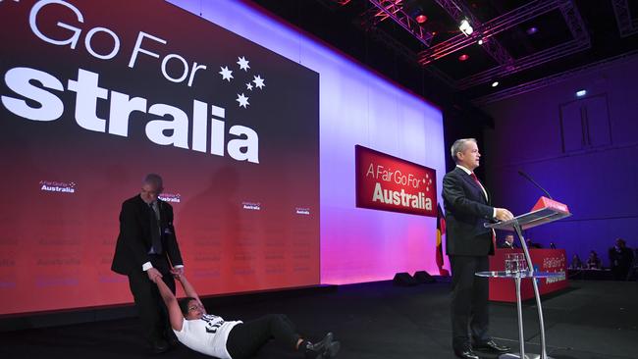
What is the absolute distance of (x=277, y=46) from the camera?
6.28m

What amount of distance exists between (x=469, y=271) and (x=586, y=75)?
10.8 m

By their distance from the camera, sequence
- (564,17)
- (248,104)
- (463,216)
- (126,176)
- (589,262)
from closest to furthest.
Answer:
(463,216) → (126,176) → (248,104) → (564,17) → (589,262)

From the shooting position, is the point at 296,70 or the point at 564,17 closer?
the point at 296,70

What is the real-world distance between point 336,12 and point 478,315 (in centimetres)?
623

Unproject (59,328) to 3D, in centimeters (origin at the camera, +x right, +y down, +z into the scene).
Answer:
(-225, 129, 353)

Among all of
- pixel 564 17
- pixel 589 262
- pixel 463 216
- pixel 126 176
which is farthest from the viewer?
pixel 589 262

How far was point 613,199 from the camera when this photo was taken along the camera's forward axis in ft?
33.4

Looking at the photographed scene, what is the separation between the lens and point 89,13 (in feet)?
13.8

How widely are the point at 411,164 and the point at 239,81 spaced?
4990mm

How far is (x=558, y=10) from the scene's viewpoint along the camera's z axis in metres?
8.20

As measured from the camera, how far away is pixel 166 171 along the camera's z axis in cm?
456

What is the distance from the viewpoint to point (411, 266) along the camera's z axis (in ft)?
28.9

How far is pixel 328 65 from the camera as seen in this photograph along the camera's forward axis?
285 inches

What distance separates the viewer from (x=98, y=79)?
4156mm

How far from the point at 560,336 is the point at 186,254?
12.0 feet

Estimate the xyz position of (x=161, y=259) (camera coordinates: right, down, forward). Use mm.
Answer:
(-1109, 563, 2863)

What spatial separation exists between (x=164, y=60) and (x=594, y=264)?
10.6m

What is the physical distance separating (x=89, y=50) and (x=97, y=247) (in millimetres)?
1991

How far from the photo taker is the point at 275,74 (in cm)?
602

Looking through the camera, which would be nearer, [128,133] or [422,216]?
[128,133]

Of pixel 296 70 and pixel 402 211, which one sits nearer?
pixel 296 70

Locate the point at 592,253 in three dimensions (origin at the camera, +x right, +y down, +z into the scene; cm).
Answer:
(675, 183, 1004)
